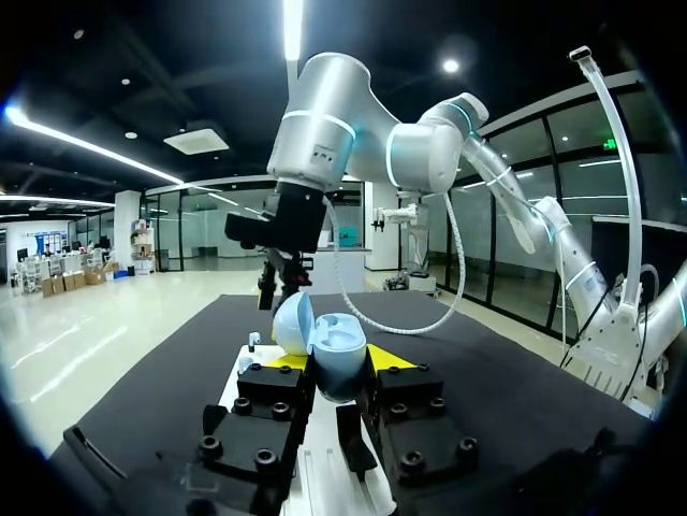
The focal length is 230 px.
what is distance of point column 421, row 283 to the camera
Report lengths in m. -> 2.873 m.
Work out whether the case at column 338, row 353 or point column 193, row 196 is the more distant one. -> Point column 193, row 196.
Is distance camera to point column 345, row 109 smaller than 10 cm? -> No.
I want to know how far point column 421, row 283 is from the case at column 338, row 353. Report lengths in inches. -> 115.9 in.
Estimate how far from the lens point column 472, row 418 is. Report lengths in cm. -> 17.1 cm.
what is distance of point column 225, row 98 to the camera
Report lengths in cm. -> 182.6 cm.
